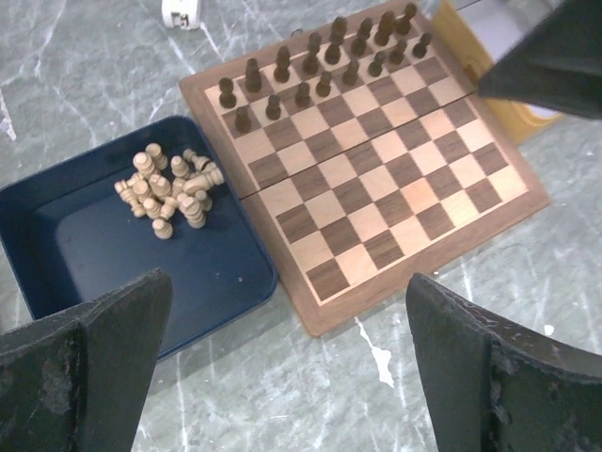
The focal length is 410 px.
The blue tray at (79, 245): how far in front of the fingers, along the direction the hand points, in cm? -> 14.5 cm
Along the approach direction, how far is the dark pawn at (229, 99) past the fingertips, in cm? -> 27.2 cm
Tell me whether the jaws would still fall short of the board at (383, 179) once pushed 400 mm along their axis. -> No
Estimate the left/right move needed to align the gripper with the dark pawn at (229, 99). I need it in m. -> Left 0.070 m
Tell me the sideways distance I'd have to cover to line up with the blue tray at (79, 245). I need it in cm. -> Left 20.6 cm
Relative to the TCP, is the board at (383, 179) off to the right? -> Yes
